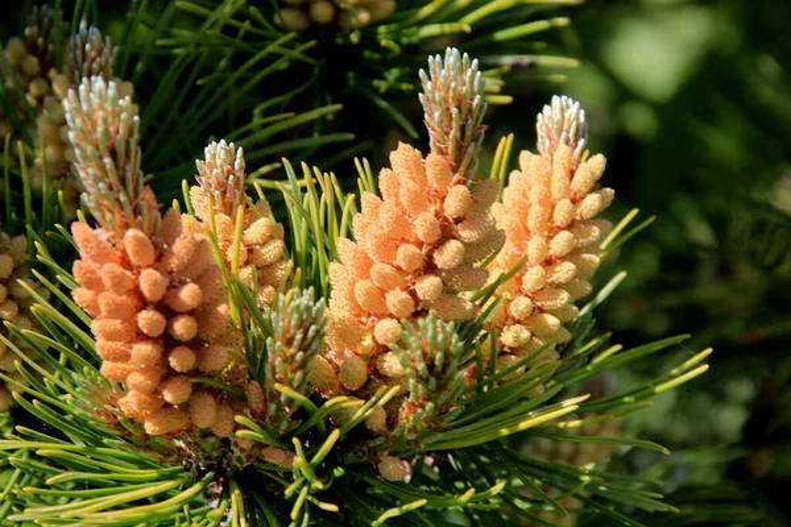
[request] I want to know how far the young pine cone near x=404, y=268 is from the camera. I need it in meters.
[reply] 0.260 m.
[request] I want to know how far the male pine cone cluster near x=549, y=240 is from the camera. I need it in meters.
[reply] 0.285 m.
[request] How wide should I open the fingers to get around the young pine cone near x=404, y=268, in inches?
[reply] My estimate is 1.0 in.
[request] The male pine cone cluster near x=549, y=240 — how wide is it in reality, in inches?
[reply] 0.7 in or so.
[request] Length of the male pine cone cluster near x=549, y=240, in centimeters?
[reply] It measures roughly 4.9 cm.
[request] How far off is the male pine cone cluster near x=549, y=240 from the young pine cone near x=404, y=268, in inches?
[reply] Straight line: 1.4 in.
